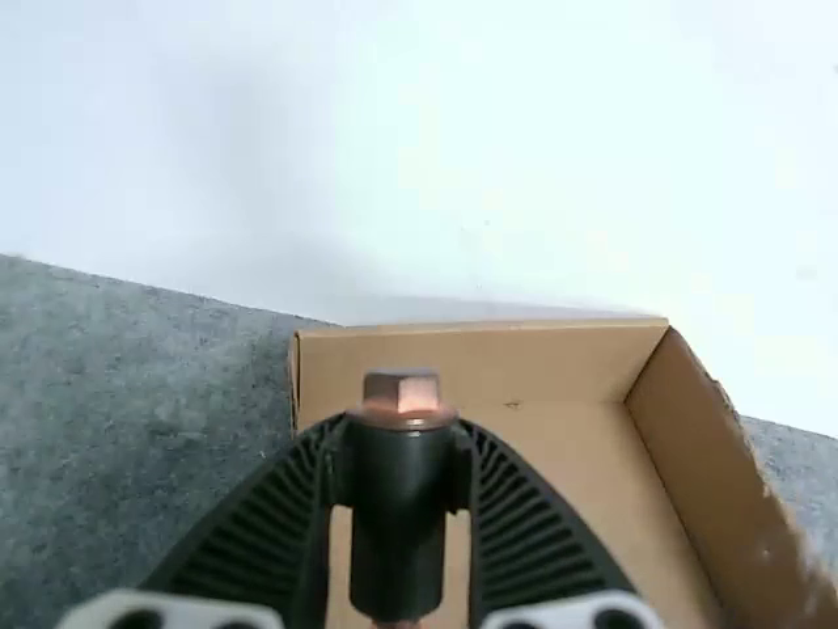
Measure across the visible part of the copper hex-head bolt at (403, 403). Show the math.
True size ≈ 1.1 cm
Edge pixels: (403, 371), (403, 429)
Size in the image = 429 - 371 = 58 px
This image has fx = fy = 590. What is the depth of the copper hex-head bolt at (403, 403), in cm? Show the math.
Depth = focal length · true size / size in the image = 590 · 1.1 / 58 = 11.2 cm
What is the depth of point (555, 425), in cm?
26.8
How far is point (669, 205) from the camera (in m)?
0.228
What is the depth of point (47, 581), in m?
0.191
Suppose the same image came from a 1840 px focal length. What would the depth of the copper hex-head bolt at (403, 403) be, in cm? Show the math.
Depth = focal length · true size / size in the image = 1840 · 1.1 / 58 = 34.9 cm
